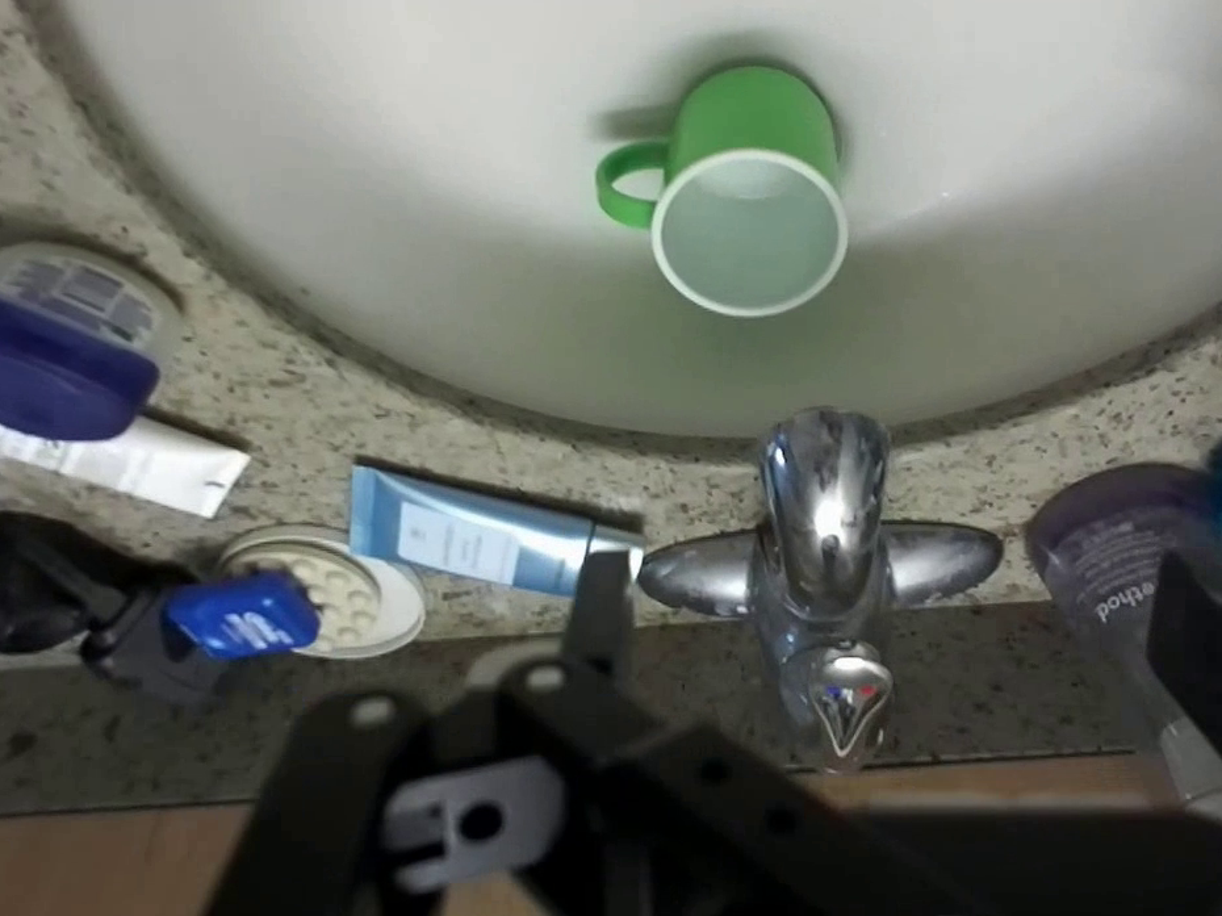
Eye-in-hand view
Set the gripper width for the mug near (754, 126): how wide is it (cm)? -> 9.0 cm
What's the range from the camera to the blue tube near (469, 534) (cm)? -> 38.7 cm
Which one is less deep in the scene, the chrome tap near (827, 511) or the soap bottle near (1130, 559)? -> the chrome tap
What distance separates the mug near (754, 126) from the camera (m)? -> 0.364 m
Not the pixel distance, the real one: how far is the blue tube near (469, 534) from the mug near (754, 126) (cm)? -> 19.4 cm
